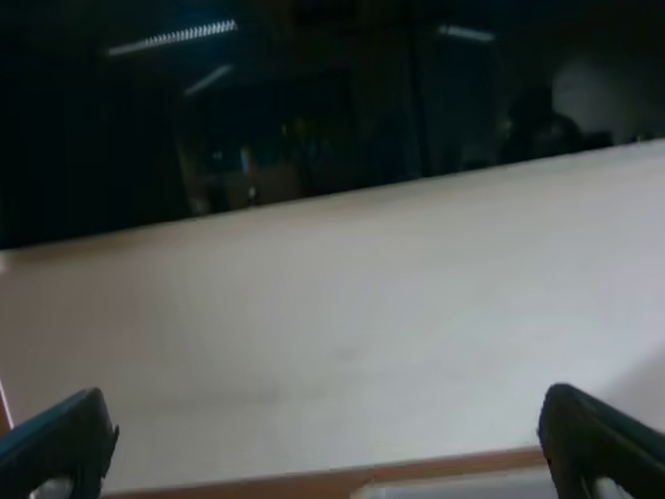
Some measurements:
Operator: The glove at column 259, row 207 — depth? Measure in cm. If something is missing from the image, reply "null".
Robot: null
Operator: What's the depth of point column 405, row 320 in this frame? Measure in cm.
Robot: about 61.3 centimeters
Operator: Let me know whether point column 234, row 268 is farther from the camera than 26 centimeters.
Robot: yes
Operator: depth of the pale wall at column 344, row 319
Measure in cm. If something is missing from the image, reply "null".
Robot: about 61.9 centimeters
